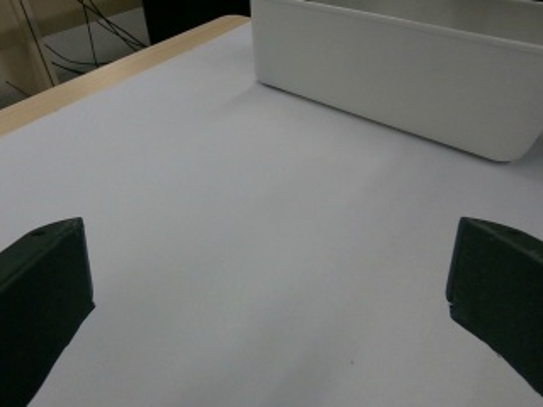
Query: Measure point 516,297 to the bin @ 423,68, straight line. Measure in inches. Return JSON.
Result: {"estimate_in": 10.4}
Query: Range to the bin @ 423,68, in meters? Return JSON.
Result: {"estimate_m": 0.301}
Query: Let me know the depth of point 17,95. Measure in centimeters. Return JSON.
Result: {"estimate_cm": 172.0}
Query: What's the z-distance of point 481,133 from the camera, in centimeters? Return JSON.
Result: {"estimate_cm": 30.8}
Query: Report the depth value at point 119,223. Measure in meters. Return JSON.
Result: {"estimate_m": 0.255}
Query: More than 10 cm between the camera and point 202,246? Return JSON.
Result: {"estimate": true}
